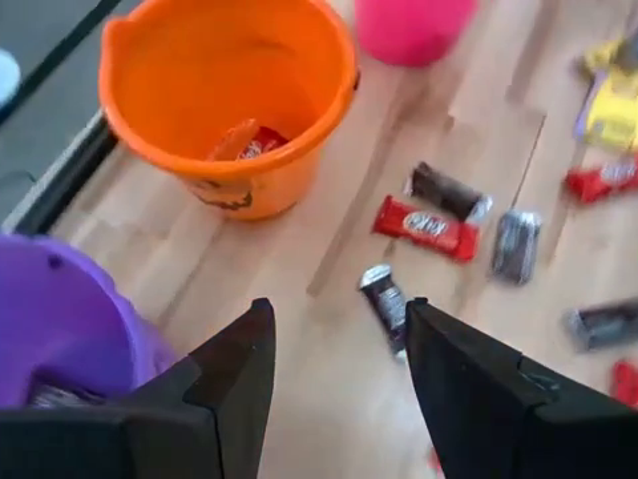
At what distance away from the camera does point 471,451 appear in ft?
0.24

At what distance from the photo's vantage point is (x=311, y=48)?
0.33 m

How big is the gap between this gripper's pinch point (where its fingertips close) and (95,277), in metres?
0.16

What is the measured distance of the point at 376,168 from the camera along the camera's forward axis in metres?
0.40

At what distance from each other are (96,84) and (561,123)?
1.56m

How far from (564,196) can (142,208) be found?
0.38 metres

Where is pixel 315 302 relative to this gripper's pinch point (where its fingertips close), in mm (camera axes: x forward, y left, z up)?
(243, 9, -32)

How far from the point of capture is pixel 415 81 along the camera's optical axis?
1.454 ft

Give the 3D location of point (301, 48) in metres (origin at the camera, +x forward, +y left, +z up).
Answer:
(0.334, 0.014, 0.148)

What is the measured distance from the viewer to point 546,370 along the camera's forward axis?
0.233 ft

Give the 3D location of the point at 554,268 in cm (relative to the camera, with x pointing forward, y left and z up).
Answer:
(36.6, -19.8, -2.4)

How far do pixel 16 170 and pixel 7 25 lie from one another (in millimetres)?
688

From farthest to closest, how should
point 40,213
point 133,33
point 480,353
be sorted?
point 40,213 > point 133,33 > point 480,353

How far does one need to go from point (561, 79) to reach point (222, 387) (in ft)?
1.64

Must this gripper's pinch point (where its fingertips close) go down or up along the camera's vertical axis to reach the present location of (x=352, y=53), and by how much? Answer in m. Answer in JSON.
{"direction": "up", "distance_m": 0.139}

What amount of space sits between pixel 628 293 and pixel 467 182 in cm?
15.7

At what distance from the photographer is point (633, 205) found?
38.9 centimetres

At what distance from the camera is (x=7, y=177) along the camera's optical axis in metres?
1.36

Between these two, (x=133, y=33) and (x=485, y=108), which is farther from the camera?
(x=485, y=108)

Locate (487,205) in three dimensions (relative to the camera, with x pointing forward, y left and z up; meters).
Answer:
(0.371, -0.142, 0.029)

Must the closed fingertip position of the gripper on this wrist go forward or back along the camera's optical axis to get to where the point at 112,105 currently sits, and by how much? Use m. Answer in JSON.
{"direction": "forward", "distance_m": 0.153}

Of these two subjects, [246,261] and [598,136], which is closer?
[246,261]

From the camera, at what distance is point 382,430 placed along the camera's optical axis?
1.037ft

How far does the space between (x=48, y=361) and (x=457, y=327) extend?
1.106 feet

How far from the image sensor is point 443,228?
0.37 metres

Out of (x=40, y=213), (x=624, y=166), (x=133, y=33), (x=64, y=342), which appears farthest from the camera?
(x=624, y=166)
